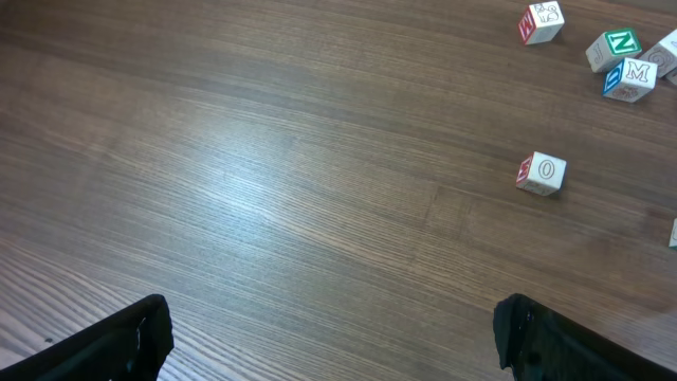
required lateral move for the pale numbered cube at pixel column 630, row 77 = Right
Hand cam up/down from the tool axis for the pale numbered cube at pixel column 630, row 77 = Up
distance from camera to the pale numbered cube at pixel column 630, row 77 = 353 millimetres
